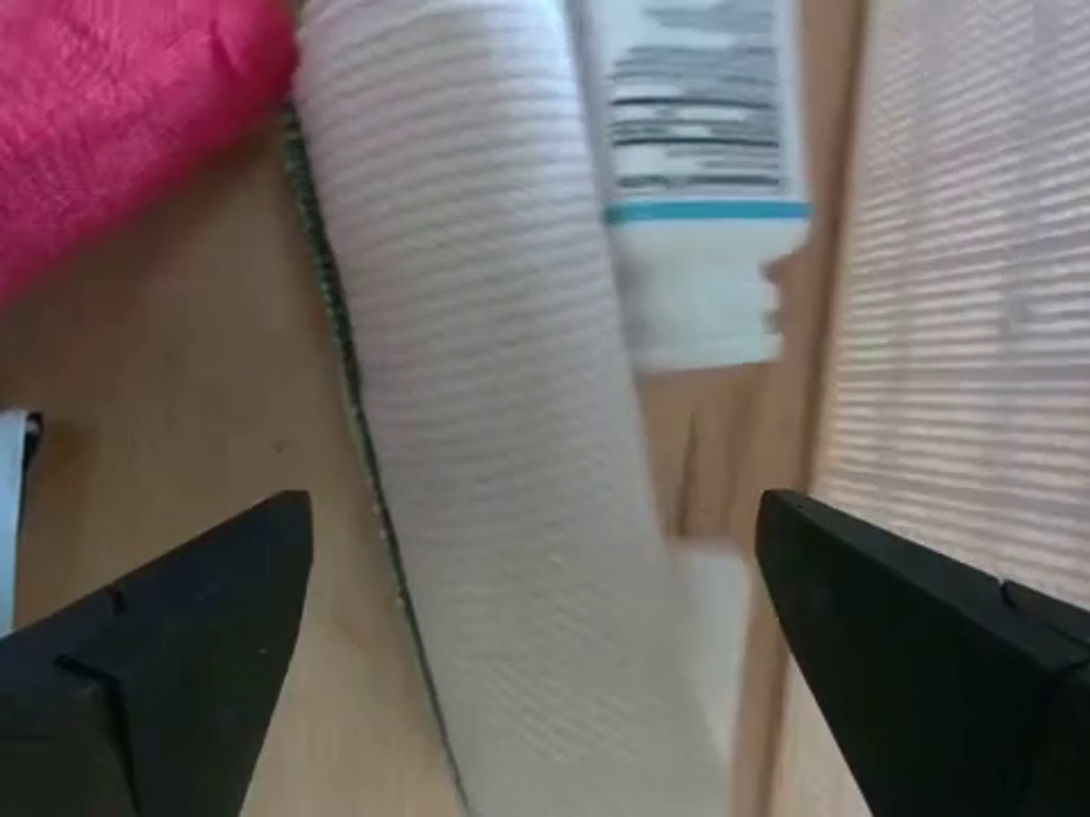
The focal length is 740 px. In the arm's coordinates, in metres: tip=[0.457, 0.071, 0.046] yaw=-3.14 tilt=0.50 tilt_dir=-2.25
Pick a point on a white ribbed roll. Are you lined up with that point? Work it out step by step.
White ribbed roll: at (489, 386)
Where the gripper would land: (509, 517)
Gap right in the image ≈ -0.005 m
Gap up in the image ≈ 0.023 m
Image right, in the arm's axes = (cos(yaw), sin(yaw)) = (cos(-3.14), sin(-3.14)) = (-1.000, -0.002)
Image up, in the arm's axes = (-sin(yaw), cos(yaw)) = (0.002, -1.000)
Move = gap right × image right + gap up × image up = -0.005 × (-1.000, -0.002) + 0.023 × (0.002, -1.000) = (0.005, -0.023) m
New position = tip + move = (0.457, 0.071) + (0.005, -0.023) = (0.462, 0.048) m
Length of the move = √(0.005² + (-0.023)²) = 0.024 m
Lined up (within 0.02 m)? 0.024 ≥ 0.02, so no
